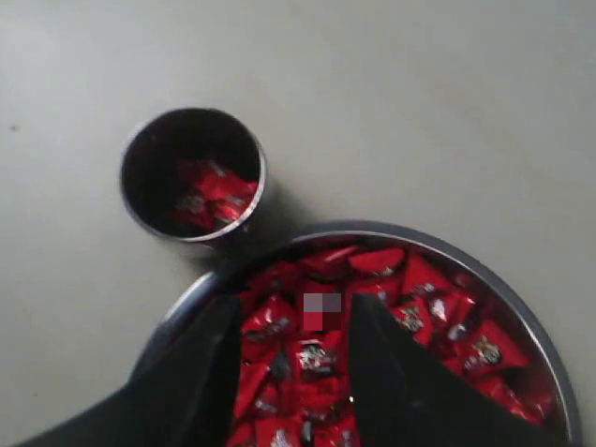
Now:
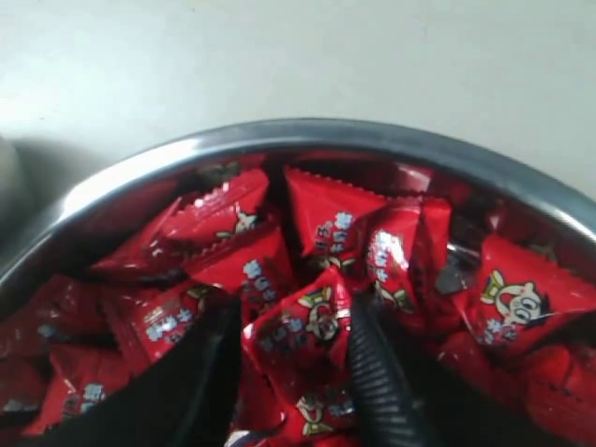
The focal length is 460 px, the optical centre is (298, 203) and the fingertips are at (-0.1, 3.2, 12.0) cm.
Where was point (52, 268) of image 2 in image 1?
[281, 257]
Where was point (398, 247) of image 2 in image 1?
[443, 308]
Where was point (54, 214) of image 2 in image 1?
[291, 237]
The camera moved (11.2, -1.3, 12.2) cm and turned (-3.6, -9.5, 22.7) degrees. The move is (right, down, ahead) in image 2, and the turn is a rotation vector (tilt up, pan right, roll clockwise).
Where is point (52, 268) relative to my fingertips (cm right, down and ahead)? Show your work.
Match in image 1: (281, 257)
Lens distortion: small
Corrected for the turn = (281, 257) rotated by (3.6, 9.5, -22.7) degrees = (372, 216)
Shift in x = 372 - 52 = 320 px
Pixels from centre = 372 - 298 = 74 px
Depth = (focal length * move right - pixels from centre * move ahead) / shift = (460 * 11.2 - 74 * 12.2) / 320 = (5152 - 902.8) / 320 = 4249.2 / 320 = 13.3 cm
Right of the camera = (x - centre x) * depth / focal length = (52 - 298) * 13.3 / 460 = -7.1 cm
Down from the camera = (y - centre y) * depth / focal length = (268 - 203) * 13.3 / 460 = 1.9 cm
Offset = (right, down, depth) - fingertips = (-7.1, 1.9, 13.3) - (-0.1, 3.2, 12.0) = (-7.0, -1.3, 1.3) cm
If I closed now, would that point be between the fingertips? no
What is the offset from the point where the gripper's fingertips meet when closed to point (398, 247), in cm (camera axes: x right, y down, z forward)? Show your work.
Match in image 1: (443, 308)
Lens distortion: small
Corrected for the turn = (443, 308) rotated by (3.6, 9.5, -22.7) degrees = (555, 202)
Shift in x = 555 - 398 = 157 px
Pixels from centre = 555 - 298 = 257 px
Depth = (focal length * move right - pixels from centre * move ahead) / shift = (460 * 11.2 - 257 * 12.2) / 157 = (5152 - 3135.4) / 157 = 2016.6 / 157 = 12.8 cm
Right of the camera = (x - centre x) * depth / focal length = (398 - 298) * 12.8 / 460 = 2.8 cm
Down from the camera = (y - centre y) * depth / focal length = (247 - 203) * 12.8 / 460 = 1.2 cm
Offset = (right, down, depth) - fingertips = (2.8, 1.2, 12.8) - (-0.1, 3.2, 12.0) = (2.9, -2.0, 0.8) cm
If I closed now, would that point be between the fingertips? maybe
